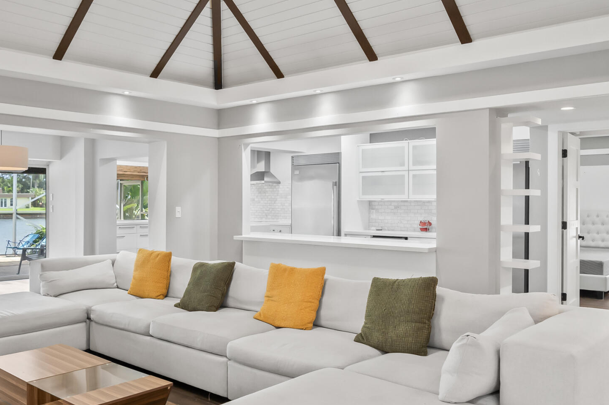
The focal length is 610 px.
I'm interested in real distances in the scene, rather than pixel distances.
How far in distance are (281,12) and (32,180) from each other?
6.12m

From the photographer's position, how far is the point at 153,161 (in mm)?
7057

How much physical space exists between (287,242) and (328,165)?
10.3 feet

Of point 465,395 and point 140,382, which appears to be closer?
point 465,395

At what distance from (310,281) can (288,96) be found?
2.95 m

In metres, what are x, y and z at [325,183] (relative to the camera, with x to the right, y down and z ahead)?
(0.29, -0.30, 9.82)

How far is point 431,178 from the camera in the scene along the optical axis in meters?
8.31

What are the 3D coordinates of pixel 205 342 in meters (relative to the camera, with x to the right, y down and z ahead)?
(-0.66, 0.92, 3.95)

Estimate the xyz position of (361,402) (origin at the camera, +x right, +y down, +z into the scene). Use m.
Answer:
(0.23, 0.86, 2.66)

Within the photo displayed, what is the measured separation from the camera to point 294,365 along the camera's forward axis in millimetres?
3444

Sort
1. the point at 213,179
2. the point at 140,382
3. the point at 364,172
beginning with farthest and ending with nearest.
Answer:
the point at 364,172, the point at 213,179, the point at 140,382

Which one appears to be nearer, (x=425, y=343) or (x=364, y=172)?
(x=425, y=343)

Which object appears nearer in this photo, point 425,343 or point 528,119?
point 425,343

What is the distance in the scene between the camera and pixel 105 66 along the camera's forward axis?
598 cm

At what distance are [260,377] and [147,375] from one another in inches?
27.8

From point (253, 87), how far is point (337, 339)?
374cm

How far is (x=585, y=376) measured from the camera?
2.69 m

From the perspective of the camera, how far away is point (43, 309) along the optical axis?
4610 mm

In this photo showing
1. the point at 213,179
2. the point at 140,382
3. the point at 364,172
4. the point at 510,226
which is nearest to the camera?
the point at 140,382

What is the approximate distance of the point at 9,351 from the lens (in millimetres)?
4304

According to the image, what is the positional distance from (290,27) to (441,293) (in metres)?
3.28

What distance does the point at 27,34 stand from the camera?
5.16 metres

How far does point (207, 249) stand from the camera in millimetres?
7366
